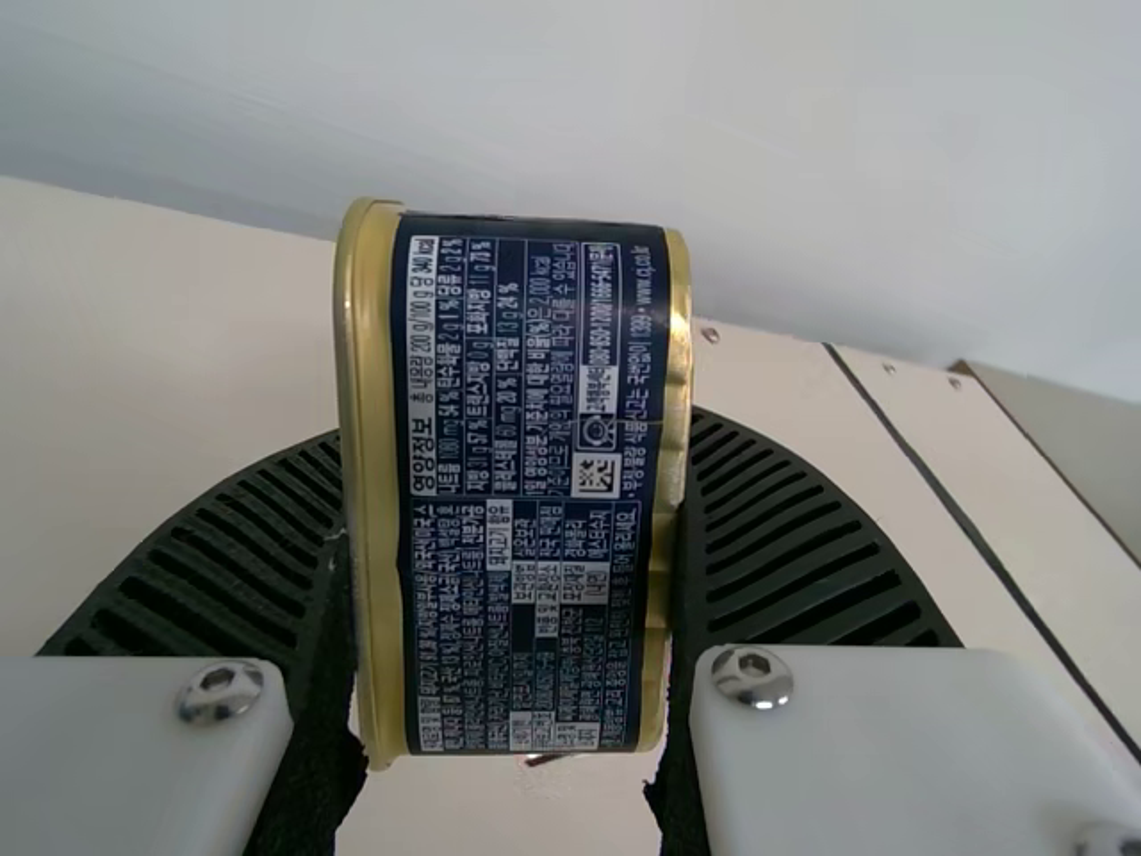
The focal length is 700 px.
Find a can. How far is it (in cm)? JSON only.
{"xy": [517, 355], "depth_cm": 9.3}
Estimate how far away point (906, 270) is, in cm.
56.0
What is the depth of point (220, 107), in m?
0.315
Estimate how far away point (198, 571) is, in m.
0.087
